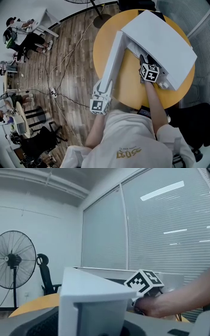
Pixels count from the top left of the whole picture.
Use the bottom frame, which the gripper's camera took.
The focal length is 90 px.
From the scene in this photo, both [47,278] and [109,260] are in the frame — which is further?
[109,260]

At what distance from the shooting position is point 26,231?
1.334 m

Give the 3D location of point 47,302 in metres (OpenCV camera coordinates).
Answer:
(-0.361, 0.335, 0.455)

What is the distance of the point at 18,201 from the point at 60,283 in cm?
203.3

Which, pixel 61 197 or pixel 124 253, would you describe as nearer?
pixel 124 253

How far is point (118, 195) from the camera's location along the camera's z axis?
144.3cm

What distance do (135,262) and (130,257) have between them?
0.095 meters

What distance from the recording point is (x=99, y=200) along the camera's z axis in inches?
70.24

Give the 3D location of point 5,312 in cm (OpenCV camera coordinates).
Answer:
(-176.0, 112.5, 78.7)

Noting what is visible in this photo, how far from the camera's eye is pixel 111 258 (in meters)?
1.381

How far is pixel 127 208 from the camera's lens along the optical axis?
1.323m

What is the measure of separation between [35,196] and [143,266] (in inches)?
97.55

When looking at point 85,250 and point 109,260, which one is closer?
point 109,260

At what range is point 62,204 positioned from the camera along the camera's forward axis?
2.007 m

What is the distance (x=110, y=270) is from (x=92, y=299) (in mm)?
290

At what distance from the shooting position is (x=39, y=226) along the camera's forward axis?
1536 millimetres

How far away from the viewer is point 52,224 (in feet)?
5.700
